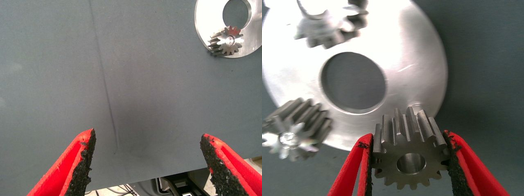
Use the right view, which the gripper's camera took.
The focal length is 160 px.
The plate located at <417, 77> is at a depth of 11.6 centimeters.
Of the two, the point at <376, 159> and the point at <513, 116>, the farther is the point at <513, 116>.
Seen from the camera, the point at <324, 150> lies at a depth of 15.6 centimeters.
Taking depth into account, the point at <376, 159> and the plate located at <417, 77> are 6.4 centimeters apart.
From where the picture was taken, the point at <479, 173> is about 6.5 centimeters away.
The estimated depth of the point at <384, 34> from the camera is 10.3 centimeters.
